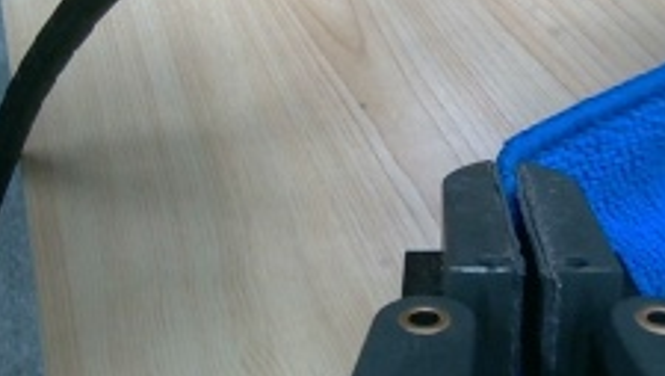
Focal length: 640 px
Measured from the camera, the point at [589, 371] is 0.075 m away.
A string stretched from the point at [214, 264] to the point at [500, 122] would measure 0.105 m.
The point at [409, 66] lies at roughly 0.242 m from the camera.
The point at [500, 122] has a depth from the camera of 0.217 m.
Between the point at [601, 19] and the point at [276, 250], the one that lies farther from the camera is the point at [601, 19].
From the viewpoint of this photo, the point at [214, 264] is 0.207 m away.
